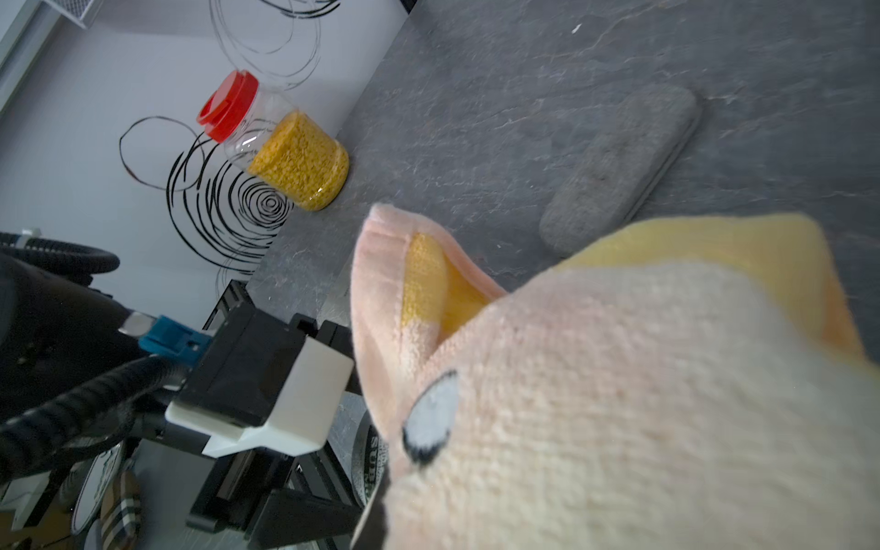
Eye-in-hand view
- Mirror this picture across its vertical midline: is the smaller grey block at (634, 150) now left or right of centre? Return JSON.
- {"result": "left"}
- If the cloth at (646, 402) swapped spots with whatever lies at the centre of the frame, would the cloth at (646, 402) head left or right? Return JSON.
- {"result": "left"}
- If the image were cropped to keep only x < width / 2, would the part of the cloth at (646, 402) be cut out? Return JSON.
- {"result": "yes"}
